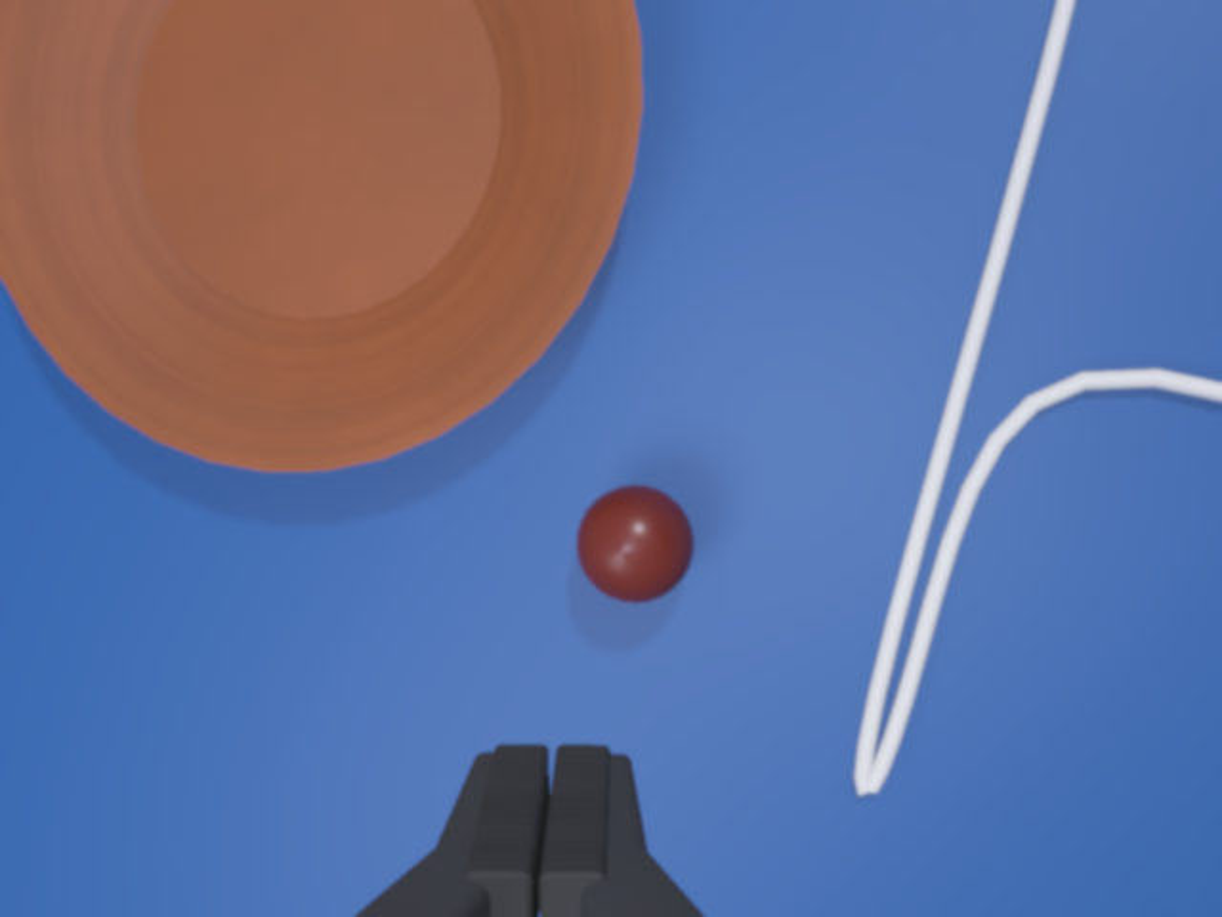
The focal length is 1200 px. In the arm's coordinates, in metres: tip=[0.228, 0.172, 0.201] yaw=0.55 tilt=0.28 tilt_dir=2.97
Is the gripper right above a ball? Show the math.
Ball: pixel (634, 543)
Going straight down, the gripper lands at: (703, 607)
Offset right in the picture: about -0.012 m
Offset up in the picture: about 0.019 m
Picture right, in the arm's axes = (cos(yaw), sin(yaw)) = (cos(0.55), sin(0.55)) = (0.853, 0.523)
Picture up, in the arm's axes = (-sin(yaw), cos(yaw)) = (-0.523, 0.853)
Move = offset right * picture right + offset up * picture up = -0.012 * (0.853, 0.523) + 0.019 * (-0.523, 0.853) = (-0.020, 0.010) m
Goal = tip + move = (0.228, 0.172) + (-0.020, 0.010) = (0.208, 0.182) m
Distance to move = sqrt((-0.020)^2 + 0.010^2) = 0.022 m
Lined up (within 0.02 m)? 0.022 >= 0.02, so no
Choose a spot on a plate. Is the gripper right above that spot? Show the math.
Plate: pixel (308, 207)
Going straight down, the gripper lands at: (703, 607)
Offset right in the picture: about -0.104 m
Offset up in the picture: about 0.100 m
Picture right, in the arm's axes = (cos(yaw), sin(yaw)) = (cos(0.55), sin(0.55)) = (0.853, 0.523)
Picture up, in the arm's axes = (-sin(yaw), cos(yaw)) = (-0.523, 0.853)
Move = offset right * picture right + offset up * picture up = -0.104 * (0.853, 0.523) + 0.100 * (-0.523, 0.853) = (-0.141, 0.031) m
Goal = tip + move = (0.228, 0.172) + (-0.141, 0.031) = (0.087, 0.203) m
Distance to move = sqrt((-0.141)^2 + 0.031^2) = 0.144 m
Lined up (within 0.02 m)? 0.144 >= 0.02, so no
